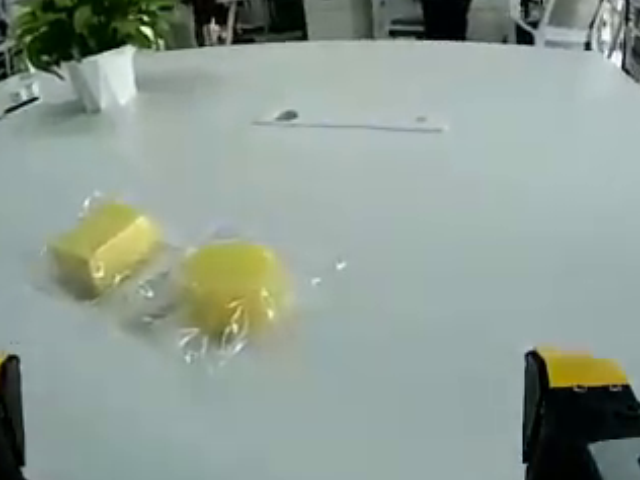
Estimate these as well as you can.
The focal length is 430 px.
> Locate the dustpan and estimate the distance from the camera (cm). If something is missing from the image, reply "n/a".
n/a
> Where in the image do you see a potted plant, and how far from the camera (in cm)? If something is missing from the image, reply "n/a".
(98, 29), 68.1 cm
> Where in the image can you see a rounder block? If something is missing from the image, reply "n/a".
(233, 286)
